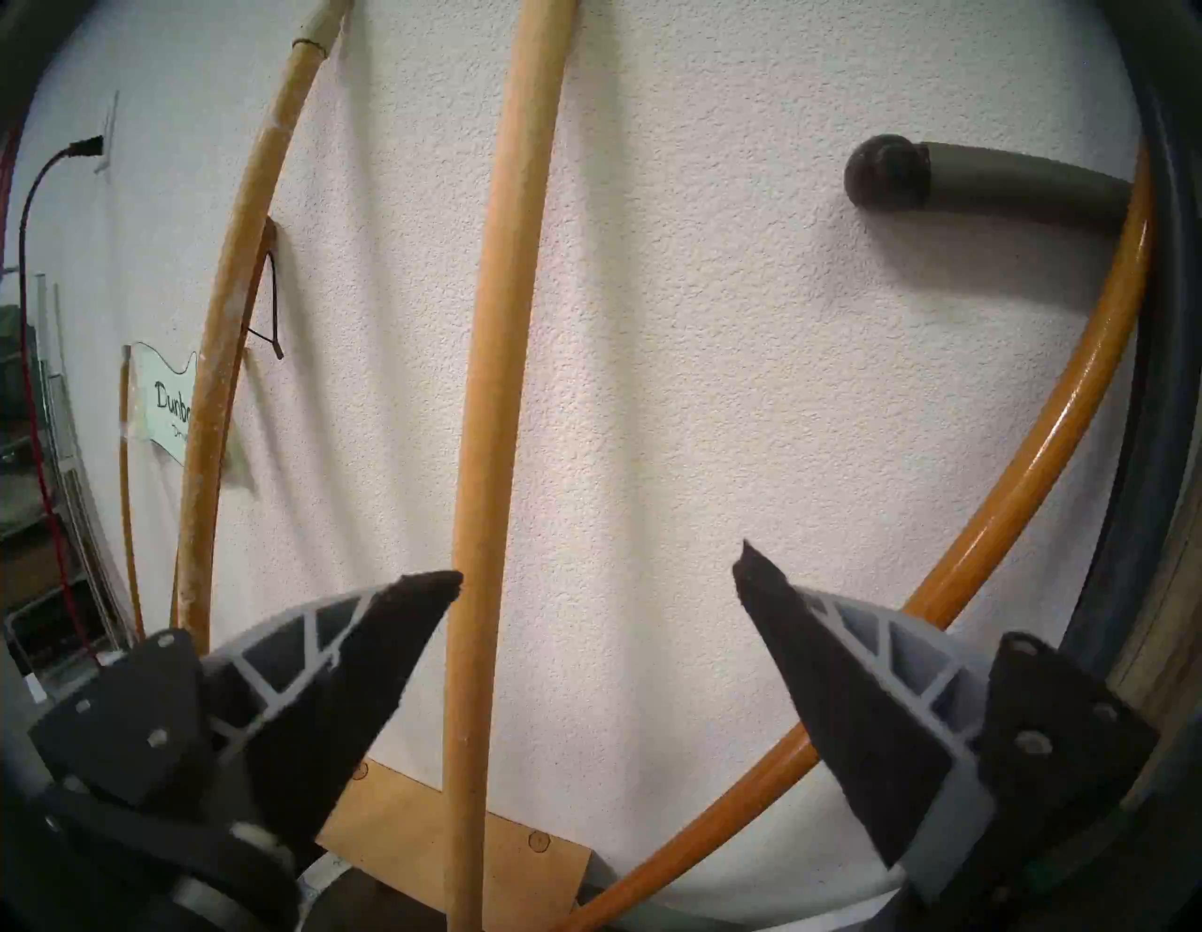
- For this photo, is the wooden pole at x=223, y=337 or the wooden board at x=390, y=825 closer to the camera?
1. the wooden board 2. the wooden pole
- 2.
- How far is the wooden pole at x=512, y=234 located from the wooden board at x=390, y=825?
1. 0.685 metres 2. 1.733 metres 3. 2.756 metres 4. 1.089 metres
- 1.
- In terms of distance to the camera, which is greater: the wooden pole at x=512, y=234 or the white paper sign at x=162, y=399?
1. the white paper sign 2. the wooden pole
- 1.
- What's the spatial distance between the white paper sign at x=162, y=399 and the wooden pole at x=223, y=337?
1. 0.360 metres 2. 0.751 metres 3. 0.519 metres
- 1.
